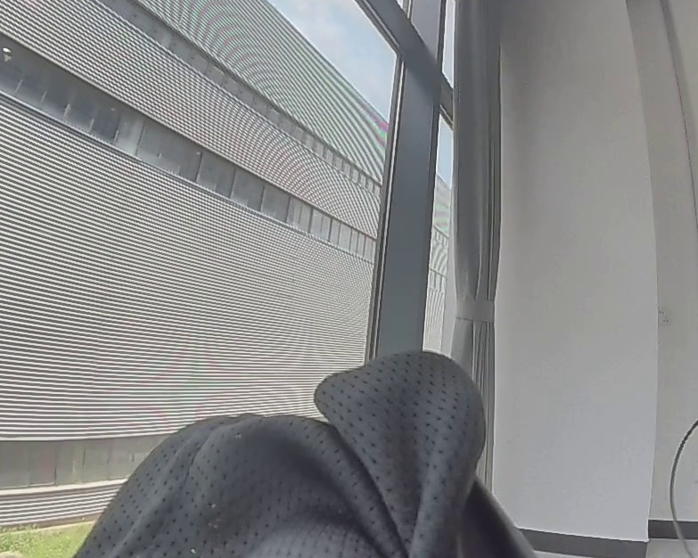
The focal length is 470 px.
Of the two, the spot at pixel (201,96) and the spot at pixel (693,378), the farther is the spot at pixel (693,378).
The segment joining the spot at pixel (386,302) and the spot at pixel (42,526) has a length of 1.11m.
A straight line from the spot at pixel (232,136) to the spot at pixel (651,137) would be 1.99m long.
